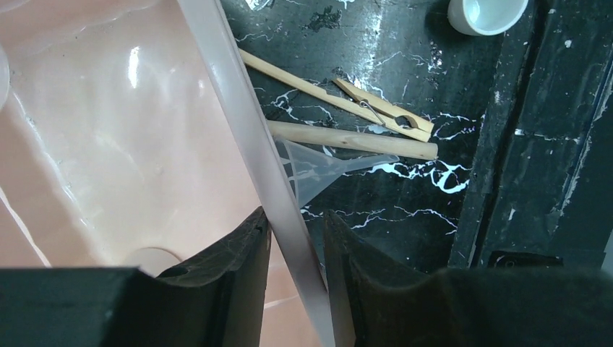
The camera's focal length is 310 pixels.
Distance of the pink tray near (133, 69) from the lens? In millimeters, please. In camera coordinates, the pink tray near (133, 69) has a depth of 237 mm.
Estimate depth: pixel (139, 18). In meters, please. In camera coordinates, pixel (139, 18) has a depth of 0.229 m.
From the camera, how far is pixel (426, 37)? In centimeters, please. In this image, the depth of pixel (426, 37) is roughly 24.5 cm.
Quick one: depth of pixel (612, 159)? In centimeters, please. Seen from the camera, pixel (612, 159) lies at a depth of 27.6 cm.
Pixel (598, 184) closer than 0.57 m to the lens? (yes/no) yes
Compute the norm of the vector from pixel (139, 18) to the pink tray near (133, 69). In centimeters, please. The real-world distance between pixel (139, 18) and the pink tray near (133, 69) is approximately 3.7 cm.
